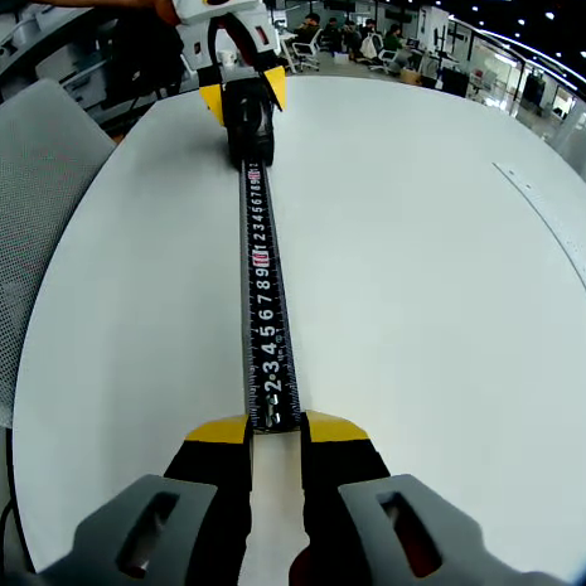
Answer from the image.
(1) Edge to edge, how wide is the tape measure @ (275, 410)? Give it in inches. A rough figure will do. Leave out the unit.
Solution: 1
